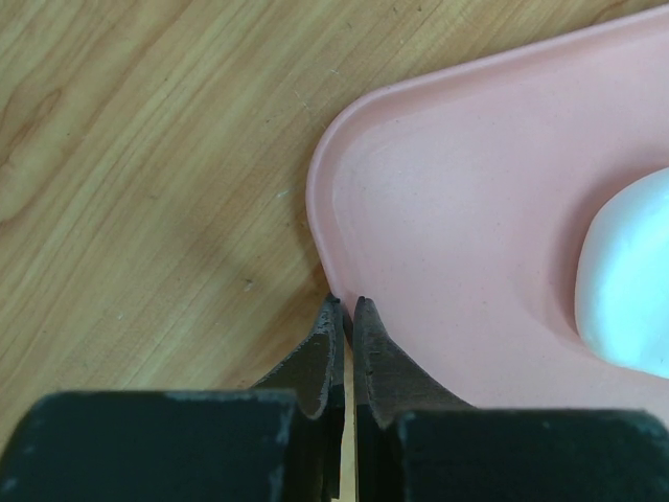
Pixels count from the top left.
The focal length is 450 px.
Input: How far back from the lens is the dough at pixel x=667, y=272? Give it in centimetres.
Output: 15.0
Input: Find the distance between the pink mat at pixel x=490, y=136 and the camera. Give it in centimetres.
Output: 15.2
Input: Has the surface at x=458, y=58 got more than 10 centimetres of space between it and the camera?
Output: Yes
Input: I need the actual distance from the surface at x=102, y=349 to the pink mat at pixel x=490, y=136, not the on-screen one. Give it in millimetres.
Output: 146
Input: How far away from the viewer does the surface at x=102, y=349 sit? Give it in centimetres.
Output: 14.7
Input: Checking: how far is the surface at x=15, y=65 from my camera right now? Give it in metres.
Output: 0.132
